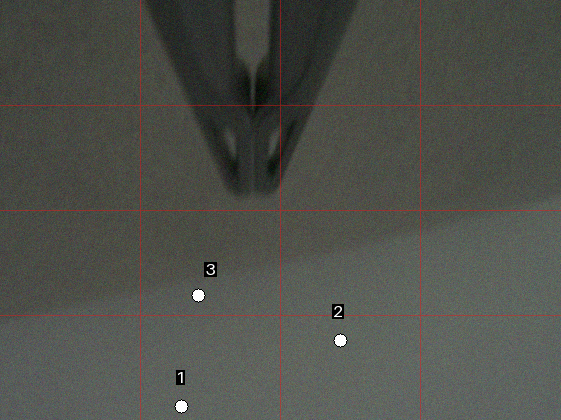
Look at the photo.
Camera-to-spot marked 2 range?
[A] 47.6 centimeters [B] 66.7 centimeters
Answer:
B
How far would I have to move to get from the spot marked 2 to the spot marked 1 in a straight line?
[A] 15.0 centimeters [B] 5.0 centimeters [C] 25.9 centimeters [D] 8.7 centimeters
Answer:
C
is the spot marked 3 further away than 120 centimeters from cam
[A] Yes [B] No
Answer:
B
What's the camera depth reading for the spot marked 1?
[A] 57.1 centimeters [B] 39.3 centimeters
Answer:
A
